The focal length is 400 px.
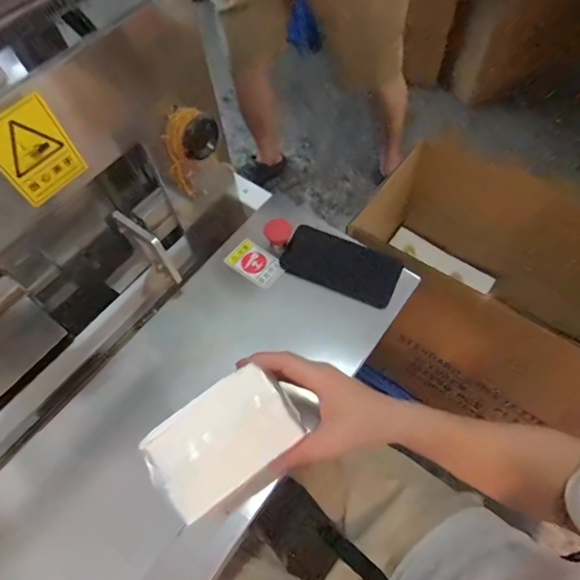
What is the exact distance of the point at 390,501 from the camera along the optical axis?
0.625 m

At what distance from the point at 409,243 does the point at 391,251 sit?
351 mm

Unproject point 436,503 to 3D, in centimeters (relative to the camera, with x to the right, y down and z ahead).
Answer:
(22.6, 33.0, 61.8)

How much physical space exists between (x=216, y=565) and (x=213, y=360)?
0.343 m

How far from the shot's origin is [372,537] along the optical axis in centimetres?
60.5

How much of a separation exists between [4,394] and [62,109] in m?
0.427

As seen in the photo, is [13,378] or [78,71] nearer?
[13,378]

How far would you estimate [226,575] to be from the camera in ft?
1.889

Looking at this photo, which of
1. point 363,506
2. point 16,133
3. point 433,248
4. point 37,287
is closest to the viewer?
point 16,133

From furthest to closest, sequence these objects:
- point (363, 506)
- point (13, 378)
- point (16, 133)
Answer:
1. point (363, 506)
2. point (13, 378)
3. point (16, 133)

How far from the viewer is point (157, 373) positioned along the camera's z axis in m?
0.714

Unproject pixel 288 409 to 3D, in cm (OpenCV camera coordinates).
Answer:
(-0.1, 10.1, 33.9)

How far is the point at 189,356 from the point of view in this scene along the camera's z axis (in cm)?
72.0

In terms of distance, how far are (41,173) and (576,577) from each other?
1.798 ft

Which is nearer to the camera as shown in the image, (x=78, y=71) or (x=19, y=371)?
(x=19, y=371)

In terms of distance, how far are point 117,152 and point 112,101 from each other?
78 millimetres

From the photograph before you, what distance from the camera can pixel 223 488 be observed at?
1.062 feet

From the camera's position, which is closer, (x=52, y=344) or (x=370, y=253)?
(x=52, y=344)

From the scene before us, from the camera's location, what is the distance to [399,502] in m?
0.624

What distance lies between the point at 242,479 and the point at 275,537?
34.1 centimetres

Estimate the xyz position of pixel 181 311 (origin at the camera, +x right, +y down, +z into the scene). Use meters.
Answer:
(-0.191, 0.038, 0.705)

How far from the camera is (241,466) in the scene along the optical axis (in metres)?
0.332

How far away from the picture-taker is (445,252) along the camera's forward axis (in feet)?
3.057
